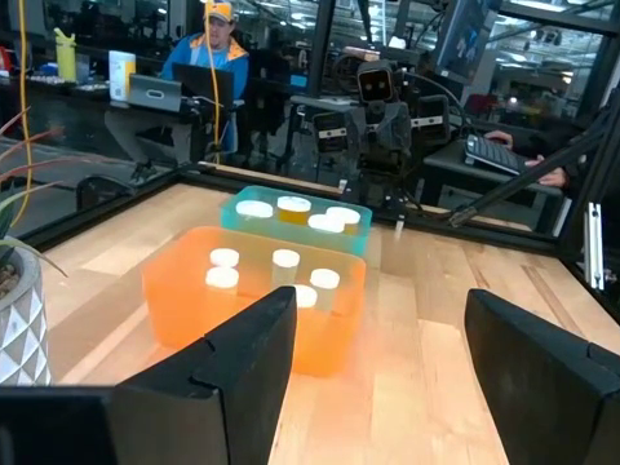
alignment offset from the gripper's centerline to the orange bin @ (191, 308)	13.9 cm left, then 12.0 cm down
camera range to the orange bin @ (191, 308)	34.8 cm
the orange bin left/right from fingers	13.9 cm left
